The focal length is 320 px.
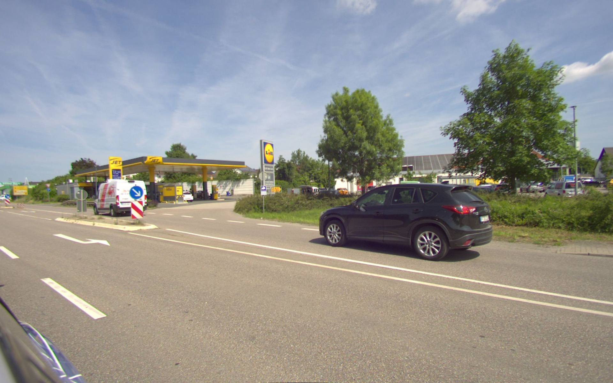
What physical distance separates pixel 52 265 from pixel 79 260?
594 millimetres

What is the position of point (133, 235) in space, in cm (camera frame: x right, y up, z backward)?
(-632, -165, -1197)

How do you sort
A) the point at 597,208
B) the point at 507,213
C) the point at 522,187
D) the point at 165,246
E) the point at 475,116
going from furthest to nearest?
the point at 475,116, the point at 522,187, the point at 597,208, the point at 165,246, the point at 507,213

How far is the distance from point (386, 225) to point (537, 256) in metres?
3.19

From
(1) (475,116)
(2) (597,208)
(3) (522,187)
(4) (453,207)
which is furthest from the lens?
(1) (475,116)

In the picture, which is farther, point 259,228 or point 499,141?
point 499,141

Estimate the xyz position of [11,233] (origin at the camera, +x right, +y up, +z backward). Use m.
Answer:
(-12.52, -1.80, -13.77)

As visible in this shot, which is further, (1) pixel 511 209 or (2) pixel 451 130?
(2) pixel 451 130

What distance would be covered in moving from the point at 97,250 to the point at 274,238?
5111mm

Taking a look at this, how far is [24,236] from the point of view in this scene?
1254 centimetres

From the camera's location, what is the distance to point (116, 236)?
1168 centimetres

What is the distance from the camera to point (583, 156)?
16.8m

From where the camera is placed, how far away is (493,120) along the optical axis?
1797 cm

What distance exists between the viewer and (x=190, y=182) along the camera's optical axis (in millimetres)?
70229

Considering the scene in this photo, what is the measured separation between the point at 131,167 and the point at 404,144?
36023 millimetres

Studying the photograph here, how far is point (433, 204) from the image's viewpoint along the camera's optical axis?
22.5 ft

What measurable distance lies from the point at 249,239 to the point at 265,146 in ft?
62.5

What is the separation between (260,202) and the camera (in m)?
22.6

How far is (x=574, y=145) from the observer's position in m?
18.7

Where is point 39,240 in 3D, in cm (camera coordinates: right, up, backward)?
(-930, -172, -1128)

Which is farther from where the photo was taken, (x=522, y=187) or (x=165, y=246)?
(x=522, y=187)

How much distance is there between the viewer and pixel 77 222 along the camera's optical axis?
56.3ft

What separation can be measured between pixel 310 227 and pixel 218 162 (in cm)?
3711
